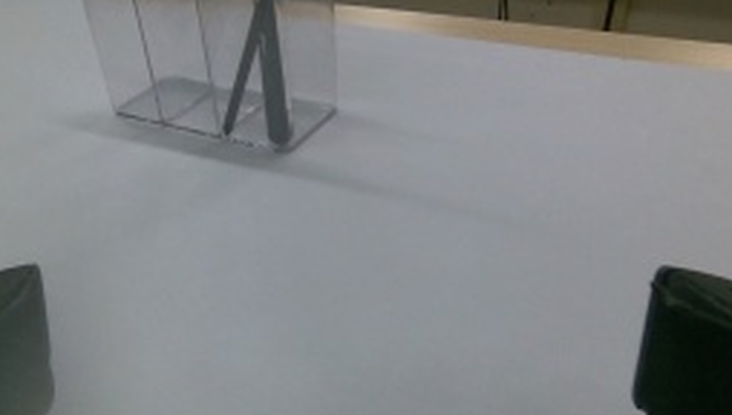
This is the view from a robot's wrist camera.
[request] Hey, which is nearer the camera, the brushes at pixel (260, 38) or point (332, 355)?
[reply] point (332, 355)
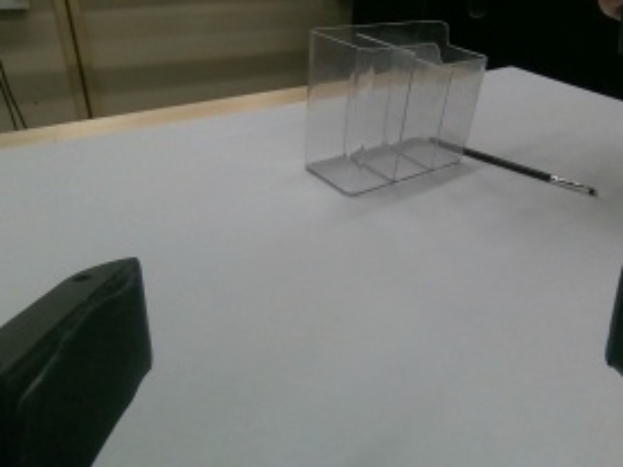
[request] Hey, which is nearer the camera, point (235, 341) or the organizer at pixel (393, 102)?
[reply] point (235, 341)
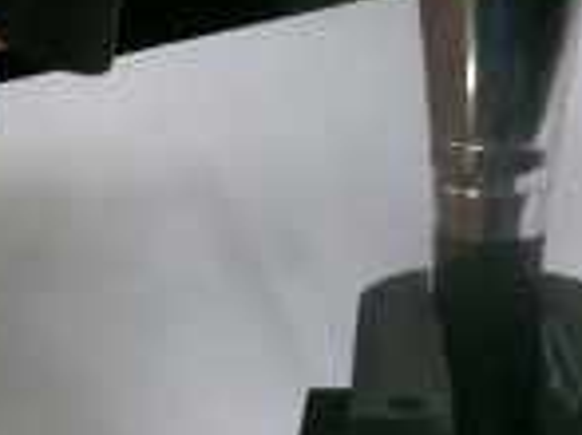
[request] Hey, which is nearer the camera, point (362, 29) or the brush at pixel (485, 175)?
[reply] the brush at pixel (485, 175)
